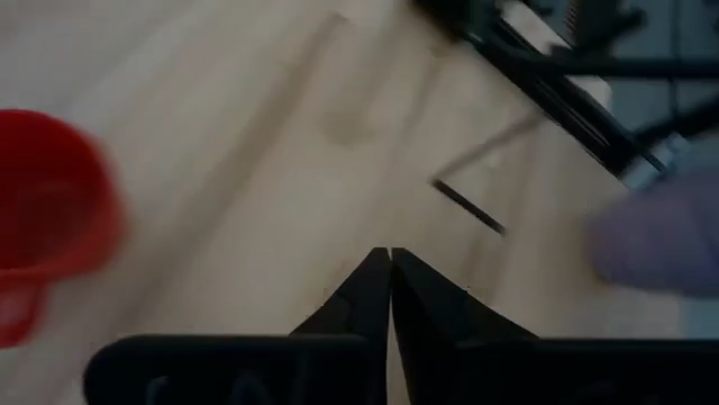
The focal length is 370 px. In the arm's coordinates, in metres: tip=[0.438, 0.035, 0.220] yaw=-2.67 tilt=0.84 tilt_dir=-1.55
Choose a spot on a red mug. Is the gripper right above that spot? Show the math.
Red mug: pixel (61, 209)
Going straight down, the gripper lands at: (253, 322)
Error right in the picture ≈ -0.144 m
Error up in the picture ≈ 0.069 m
Picture right, in the arm's axes = (cos(yaw), sin(yaw)) = (cos(-2.67), sin(-2.67)) = (-0.891, -0.454)
Picture up, in the arm's axes = (-sin(yaw), cos(yaw)) = (0.454, -0.891)
Move = error right × picture right + error up × picture up = -0.144 × (-0.891, -0.454) + 0.069 × (0.454, -0.891) = (0.160, 0.004) m
Target = tip + move = (0.438, 0.035) + (0.160, 0.004) = (0.598, 0.039) m
Distance to move = √(0.160² + 0.004²) = 0.160 m
Lined up (within 0.02 m)? 0.160 ≥ 0.02, so no
